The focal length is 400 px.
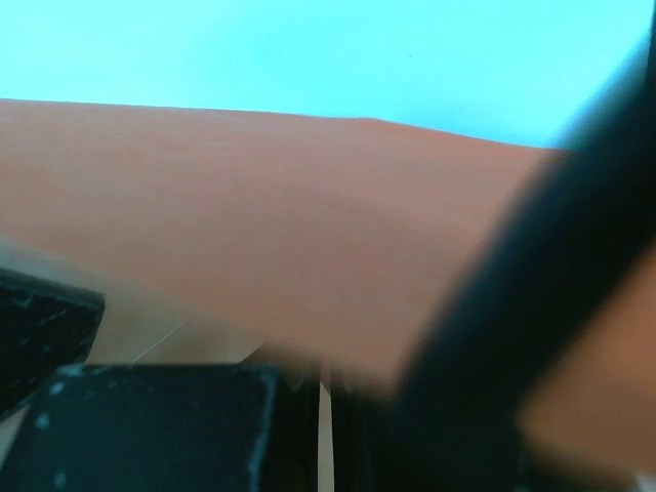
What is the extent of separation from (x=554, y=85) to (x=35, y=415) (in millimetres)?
290

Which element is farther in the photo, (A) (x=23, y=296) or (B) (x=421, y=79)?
(B) (x=421, y=79)

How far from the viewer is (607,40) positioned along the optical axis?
226 mm

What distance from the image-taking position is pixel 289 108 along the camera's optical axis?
33.0cm

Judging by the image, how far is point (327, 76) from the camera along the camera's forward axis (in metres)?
0.306

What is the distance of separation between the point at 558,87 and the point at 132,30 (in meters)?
0.365

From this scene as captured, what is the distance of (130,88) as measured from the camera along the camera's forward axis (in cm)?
39.9

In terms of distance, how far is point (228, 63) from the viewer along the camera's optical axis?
1.115 feet

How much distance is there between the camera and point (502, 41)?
248 mm

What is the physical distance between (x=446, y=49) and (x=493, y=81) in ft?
0.123

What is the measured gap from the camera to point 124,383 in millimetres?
34

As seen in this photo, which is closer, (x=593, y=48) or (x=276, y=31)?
(x=593, y=48)

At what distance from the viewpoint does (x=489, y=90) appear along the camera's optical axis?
0.261 metres

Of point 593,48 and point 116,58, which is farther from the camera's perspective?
point 116,58

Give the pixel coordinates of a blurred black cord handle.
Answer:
[533, 308]

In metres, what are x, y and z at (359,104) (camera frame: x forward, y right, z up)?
(0.303, 0.021, 0.110)

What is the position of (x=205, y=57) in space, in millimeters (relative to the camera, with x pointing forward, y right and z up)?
(348, -110, 167)

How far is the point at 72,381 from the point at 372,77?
0.296 metres
